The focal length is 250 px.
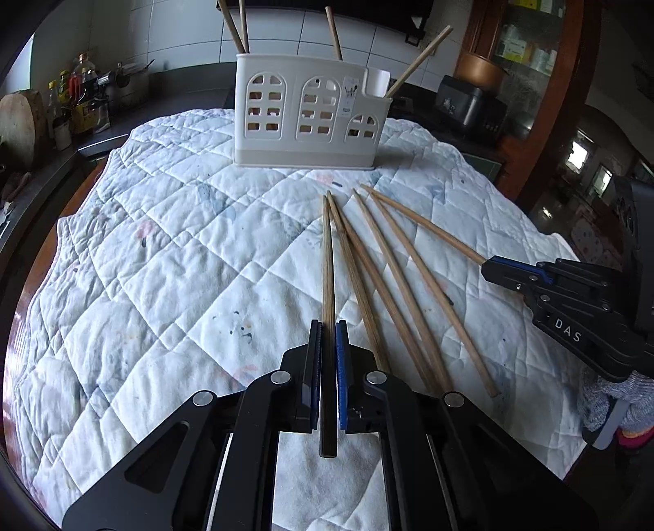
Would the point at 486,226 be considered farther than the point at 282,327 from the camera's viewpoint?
Yes

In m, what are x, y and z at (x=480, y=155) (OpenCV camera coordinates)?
(0.601, -0.435, 0.815)

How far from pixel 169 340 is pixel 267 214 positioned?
144mm

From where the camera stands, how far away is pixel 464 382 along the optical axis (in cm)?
14.6

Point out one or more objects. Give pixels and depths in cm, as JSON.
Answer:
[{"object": "white caddy", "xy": [311, 110], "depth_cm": 25.2}]

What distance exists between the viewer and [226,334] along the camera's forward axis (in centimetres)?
14.6

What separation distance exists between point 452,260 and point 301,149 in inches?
8.53

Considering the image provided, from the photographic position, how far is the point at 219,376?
5.01 inches

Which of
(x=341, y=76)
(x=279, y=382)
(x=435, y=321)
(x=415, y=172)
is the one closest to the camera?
(x=279, y=382)

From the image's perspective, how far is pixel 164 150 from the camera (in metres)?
0.306

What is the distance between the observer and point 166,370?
0.393ft

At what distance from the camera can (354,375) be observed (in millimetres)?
80

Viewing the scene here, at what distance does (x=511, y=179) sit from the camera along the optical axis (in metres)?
0.877

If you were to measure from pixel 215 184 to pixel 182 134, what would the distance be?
0.735 feet

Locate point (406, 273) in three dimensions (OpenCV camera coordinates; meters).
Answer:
(0.065, 0.008, 0.210)

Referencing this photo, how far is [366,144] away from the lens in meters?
0.306

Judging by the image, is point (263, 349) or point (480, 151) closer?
point (263, 349)

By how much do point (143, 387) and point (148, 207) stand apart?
19.0 centimetres
